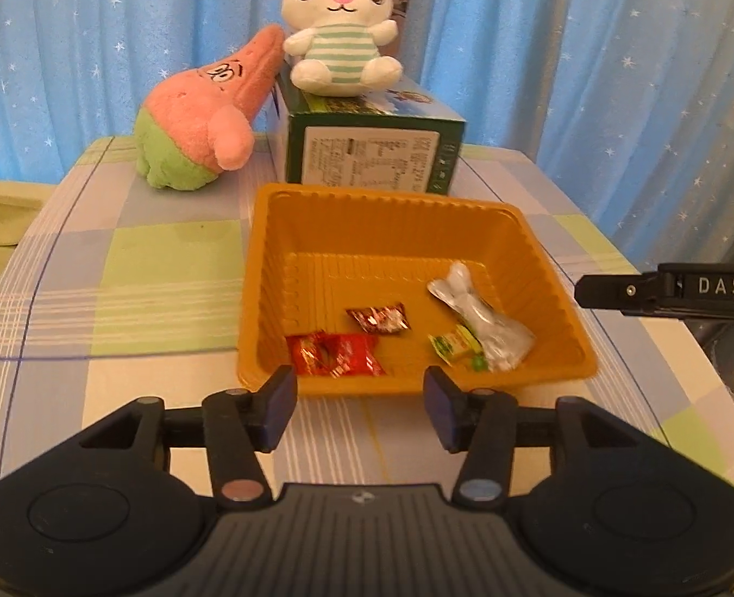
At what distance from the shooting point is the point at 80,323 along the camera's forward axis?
0.297 metres

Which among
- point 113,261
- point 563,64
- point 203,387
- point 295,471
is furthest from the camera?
point 563,64

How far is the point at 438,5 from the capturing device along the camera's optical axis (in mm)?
560

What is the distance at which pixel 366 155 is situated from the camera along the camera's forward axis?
420mm

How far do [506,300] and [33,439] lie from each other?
445 mm

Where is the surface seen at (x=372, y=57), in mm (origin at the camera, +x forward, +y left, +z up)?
(370, -6, 250)

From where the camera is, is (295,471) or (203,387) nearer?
(295,471)

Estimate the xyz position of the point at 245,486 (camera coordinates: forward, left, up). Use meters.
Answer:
(0.062, 0.021, -0.033)

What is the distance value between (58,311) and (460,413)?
367mm

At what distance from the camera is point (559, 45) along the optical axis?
548mm

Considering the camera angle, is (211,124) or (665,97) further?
(665,97)

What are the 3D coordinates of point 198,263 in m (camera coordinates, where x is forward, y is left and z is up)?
(0.374, 0.166, 0.033)

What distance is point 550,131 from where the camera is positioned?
755mm

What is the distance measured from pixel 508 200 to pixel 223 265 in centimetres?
41.6

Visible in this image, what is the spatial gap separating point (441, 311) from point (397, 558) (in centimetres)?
34.0

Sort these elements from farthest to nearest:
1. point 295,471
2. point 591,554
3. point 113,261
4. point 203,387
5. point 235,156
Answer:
point 235,156 → point 113,261 → point 203,387 → point 295,471 → point 591,554

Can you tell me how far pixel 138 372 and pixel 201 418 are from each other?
0.791 ft

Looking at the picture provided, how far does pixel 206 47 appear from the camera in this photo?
62.9 centimetres

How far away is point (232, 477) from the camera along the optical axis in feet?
0.211

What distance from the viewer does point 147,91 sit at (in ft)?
2.122

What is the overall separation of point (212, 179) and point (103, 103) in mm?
535

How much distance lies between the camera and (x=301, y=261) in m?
0.393
